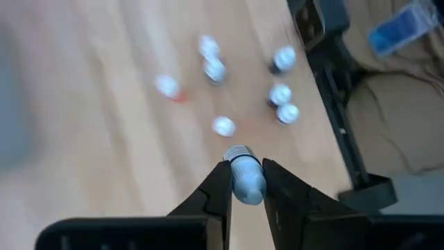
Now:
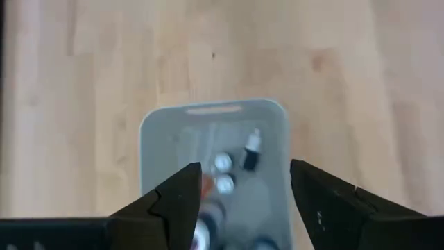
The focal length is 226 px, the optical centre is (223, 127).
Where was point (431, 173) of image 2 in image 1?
[145, 39]
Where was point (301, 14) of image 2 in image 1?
out of view
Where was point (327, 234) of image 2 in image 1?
on the gripper
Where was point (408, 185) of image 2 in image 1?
[128, 54]
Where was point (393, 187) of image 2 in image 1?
[116, 59]
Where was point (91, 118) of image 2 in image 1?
out of view
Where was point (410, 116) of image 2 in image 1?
out of view
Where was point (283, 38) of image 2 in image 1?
out of view
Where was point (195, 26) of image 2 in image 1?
out of view
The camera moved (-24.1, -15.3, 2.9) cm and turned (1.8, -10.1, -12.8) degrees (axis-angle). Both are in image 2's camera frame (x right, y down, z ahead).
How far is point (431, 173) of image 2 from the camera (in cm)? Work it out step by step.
Match in image 1: (145, 39)
Lens distortion: small
Corrected for the turn = (145, 39) rotated by (-1.8, 10.1, 12.8) degrees = (207, 40)
Shift in x = 207 - 431 = -224 px
Pixels from centre = 207 - 223 = -16 px
Depth = (focal length * move right - pixels from centre * move ahead) / shift = (226 * (-24.1) - (-16) * 2.9) / (-224) = (-5446.6 - (-46.4)) / (-224) = -5400.2 / (-224) = 24.1 cm
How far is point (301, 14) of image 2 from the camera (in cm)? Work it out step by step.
Match in image 1: out of view, so can't triangulate
Estimated depth ~ 27.9 cm
